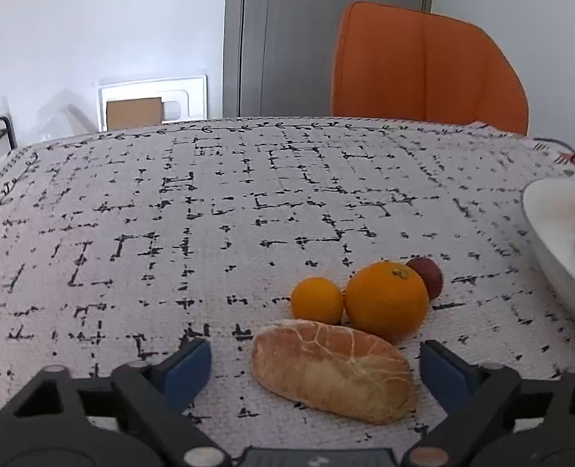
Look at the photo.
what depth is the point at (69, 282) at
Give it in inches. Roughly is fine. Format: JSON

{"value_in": 7}

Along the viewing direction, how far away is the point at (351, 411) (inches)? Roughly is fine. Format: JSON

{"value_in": 5}

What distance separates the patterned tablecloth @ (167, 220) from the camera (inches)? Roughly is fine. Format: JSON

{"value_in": 10}

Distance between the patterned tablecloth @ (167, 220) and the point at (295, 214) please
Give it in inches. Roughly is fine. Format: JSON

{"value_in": 3}

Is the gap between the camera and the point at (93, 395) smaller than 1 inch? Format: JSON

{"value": false}

